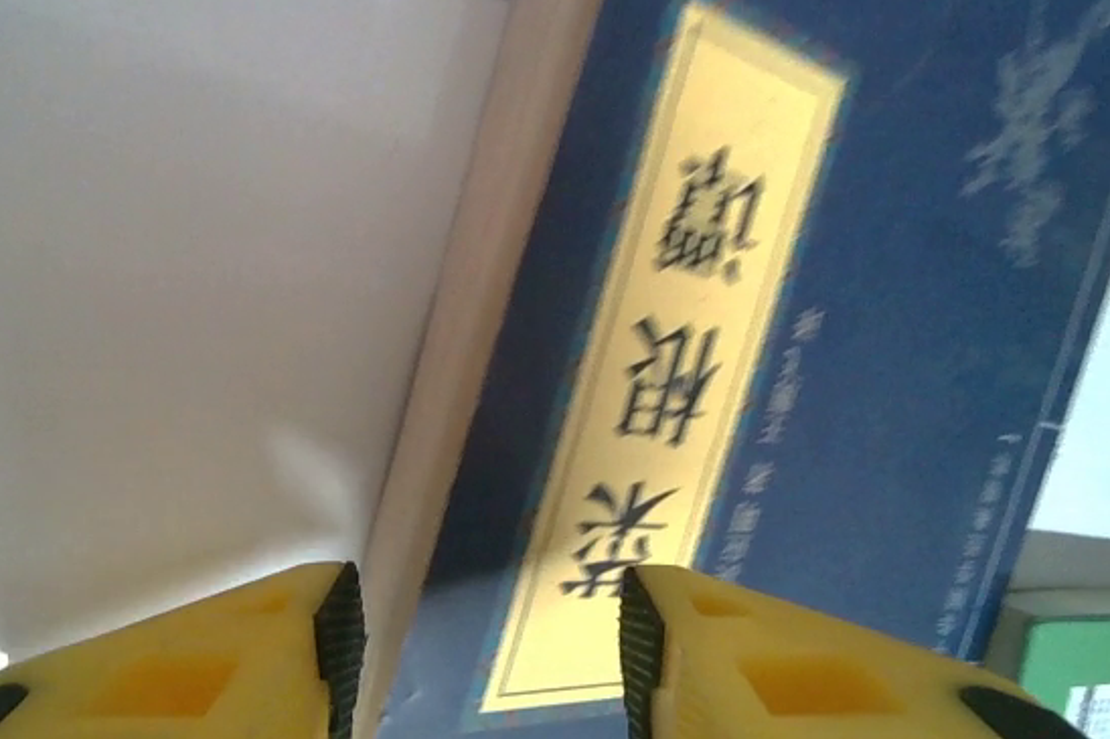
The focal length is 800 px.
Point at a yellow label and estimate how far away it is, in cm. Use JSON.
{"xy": [746, 108], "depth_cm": 10.3}
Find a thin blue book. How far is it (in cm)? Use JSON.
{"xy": [827, 235], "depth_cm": 10.9}
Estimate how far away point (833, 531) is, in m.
0.124
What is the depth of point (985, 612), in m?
0.153
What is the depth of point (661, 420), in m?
0.102
